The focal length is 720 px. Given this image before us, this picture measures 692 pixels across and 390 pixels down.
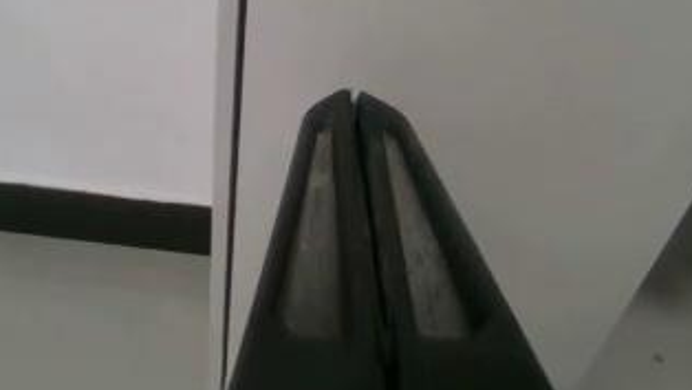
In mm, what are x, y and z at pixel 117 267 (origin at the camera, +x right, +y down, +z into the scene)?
(-275, 87, 862)

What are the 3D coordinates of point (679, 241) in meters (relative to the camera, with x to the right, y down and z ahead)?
(0.354, 0.048, 0.806)

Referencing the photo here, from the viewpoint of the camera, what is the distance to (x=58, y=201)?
836mm

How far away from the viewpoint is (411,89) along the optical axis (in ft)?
1.231

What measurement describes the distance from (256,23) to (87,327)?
1.875 ft

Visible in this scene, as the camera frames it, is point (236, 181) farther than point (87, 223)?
No

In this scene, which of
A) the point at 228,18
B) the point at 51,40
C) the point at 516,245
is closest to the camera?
the point at 228,18

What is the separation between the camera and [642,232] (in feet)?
1.475

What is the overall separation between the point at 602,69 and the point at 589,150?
5.3cm

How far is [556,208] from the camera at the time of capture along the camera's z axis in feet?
1.432

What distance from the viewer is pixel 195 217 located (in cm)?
84.9

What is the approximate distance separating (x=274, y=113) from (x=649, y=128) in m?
0.199

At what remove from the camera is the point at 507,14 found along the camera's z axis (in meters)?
0.347

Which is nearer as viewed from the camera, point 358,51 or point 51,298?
point 358,51

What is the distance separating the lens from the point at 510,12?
34.7 cm

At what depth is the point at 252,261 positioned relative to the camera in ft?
1.486

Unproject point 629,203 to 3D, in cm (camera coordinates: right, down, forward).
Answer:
(16.2, 0.4, 43.4)

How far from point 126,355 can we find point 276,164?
0.477 meters

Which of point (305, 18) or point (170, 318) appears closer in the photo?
point (305, 18)

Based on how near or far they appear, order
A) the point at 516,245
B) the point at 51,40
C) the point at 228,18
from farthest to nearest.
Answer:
the point at 51,40, the point at 516,245, the point at 228,18

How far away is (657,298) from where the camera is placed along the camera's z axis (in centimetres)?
74.7

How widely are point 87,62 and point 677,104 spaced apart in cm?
55.5

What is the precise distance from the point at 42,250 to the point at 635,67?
72.4cm
